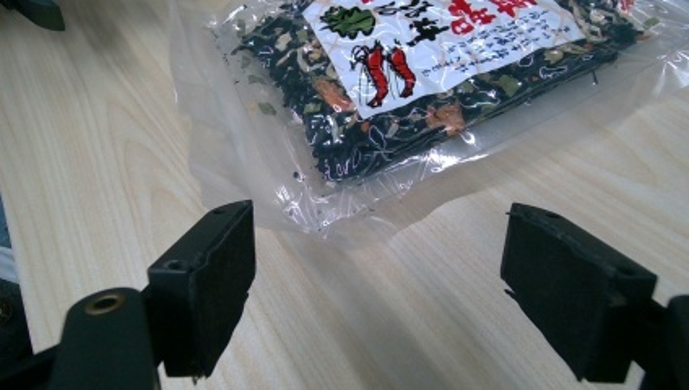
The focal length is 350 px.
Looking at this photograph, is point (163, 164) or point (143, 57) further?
point (143, 57)

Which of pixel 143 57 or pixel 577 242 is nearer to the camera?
pixel 577 242

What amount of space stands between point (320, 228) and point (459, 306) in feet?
0.199

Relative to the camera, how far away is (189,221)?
0.160m

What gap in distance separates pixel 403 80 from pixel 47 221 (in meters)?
0.188

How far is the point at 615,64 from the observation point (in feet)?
0.563

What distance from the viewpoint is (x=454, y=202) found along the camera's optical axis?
0.473ft

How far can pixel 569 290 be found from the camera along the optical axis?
72mm

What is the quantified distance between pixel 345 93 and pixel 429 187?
0.060 metres

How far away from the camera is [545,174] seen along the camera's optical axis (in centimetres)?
14.7

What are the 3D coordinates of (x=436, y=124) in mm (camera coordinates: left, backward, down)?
(-40, -155, -31)

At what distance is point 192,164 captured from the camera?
17.7 centimetres

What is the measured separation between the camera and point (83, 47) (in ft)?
0.815

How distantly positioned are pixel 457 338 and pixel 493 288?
22 millimetres

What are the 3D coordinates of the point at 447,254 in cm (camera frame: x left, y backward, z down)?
(-4.0, -13.5, 2.3)

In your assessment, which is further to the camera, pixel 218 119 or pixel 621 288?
pixel 218 119

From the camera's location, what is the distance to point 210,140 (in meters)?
0.183
